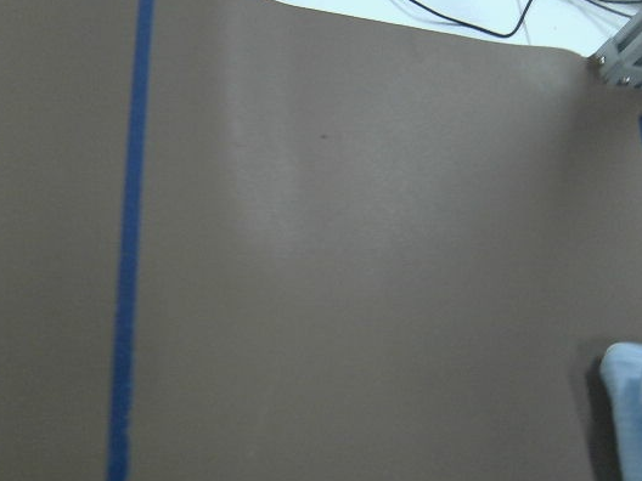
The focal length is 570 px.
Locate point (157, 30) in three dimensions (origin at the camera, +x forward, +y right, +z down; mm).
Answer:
(387, -111, -142)

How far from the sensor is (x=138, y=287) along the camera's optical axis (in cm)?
30.8

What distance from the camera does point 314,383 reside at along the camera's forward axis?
1.019 feet

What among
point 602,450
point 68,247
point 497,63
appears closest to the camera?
point 68,247

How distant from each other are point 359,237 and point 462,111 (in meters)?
0.14

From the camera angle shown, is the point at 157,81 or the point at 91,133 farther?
the point at 157,81

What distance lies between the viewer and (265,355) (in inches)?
12.22

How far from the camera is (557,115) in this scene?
455 millimetres

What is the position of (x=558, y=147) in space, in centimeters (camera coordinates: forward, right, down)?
(44.1, 18.3, -7.2)

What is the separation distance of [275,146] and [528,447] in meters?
0.24

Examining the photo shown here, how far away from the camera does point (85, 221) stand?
317mm

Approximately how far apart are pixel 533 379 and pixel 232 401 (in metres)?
0.18

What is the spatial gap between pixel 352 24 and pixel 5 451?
1.187ft

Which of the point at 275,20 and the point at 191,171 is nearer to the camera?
the point at 191,171

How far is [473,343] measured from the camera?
34.8 centimetres

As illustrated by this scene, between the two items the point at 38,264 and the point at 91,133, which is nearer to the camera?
the point at 38,264

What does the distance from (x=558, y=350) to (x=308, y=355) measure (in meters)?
0.17

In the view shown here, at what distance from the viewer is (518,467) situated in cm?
31.9

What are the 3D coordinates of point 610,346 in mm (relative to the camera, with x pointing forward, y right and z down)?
(373, 192, 70)

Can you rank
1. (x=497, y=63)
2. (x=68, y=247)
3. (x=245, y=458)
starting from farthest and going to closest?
(x=497, y=63) > (x=68, y=247) > (x=245, y=458)

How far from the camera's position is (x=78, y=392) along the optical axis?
27.9 cm

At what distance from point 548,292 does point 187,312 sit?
237 millimetres

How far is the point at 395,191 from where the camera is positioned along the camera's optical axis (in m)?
0.38
